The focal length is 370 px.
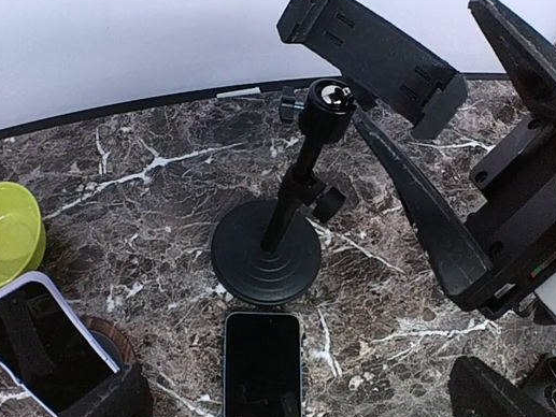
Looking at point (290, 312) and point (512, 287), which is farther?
point (290, 312)

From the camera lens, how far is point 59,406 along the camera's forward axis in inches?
9.17

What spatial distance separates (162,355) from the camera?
317 millimetres

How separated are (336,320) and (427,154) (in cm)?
26.3

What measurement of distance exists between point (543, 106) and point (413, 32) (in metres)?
0.425

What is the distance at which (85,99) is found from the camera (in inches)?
16.83

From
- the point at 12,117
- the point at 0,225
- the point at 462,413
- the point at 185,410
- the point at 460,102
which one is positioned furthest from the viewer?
the point at 12,117

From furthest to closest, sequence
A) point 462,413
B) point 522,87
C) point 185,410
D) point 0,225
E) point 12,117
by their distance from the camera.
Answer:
point 12,117 → point 0,225 → point 185,410 → point 522,87 → point 462,413

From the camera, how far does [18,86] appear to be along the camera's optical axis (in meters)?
0.367

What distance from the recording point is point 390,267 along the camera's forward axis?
0.390 m

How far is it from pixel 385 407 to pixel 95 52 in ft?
1.643

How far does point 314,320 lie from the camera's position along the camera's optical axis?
35.3cm

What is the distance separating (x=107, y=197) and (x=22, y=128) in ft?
0.604

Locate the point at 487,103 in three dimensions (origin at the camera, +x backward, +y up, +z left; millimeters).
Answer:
(-550, 180, -363)

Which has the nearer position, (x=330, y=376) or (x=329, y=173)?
(x=330, y=376)

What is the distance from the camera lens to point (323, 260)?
38.3cm

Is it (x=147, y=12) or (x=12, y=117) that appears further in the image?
(x=12, y=117)

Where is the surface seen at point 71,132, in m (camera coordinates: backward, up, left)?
(-0.407, 0.092, 0.261)

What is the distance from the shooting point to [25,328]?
20.9 centimetres

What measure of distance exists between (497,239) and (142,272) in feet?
1.041

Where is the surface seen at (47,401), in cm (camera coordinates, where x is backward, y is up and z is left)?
(-22.7, -15.5, 18.4)

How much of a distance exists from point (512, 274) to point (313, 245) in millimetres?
259

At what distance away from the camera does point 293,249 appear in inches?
14.33
